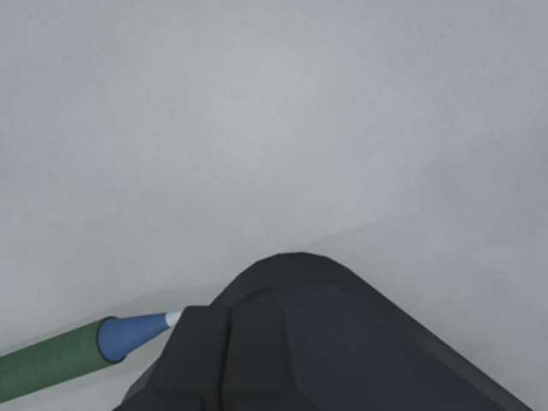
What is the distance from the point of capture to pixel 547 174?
92 millimetres

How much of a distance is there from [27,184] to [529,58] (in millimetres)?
134

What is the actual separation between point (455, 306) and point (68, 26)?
0.440 feet

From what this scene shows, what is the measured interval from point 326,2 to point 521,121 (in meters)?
0.057

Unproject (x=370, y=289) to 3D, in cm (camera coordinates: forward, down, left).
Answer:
(10.5, 2.6, -2.9)

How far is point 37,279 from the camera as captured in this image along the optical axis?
0.111 m

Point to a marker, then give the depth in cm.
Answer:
[78,352], 10.5 cm

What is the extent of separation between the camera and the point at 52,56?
0.275 ft

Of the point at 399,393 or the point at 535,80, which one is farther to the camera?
the point at 399,393

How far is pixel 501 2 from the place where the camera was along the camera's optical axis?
3.02 inches

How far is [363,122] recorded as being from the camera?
88 millimetres

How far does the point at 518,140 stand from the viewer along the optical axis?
8.9 cm

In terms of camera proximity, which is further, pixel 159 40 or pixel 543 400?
pixel 543 400

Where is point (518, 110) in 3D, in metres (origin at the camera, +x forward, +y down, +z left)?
(0.086, -0.024, -0.061)

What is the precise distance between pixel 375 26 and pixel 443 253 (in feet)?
0.219

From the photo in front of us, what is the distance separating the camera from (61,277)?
11.1 centimetres

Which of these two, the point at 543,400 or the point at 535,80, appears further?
the point at 543,400

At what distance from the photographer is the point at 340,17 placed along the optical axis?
0.258 feet
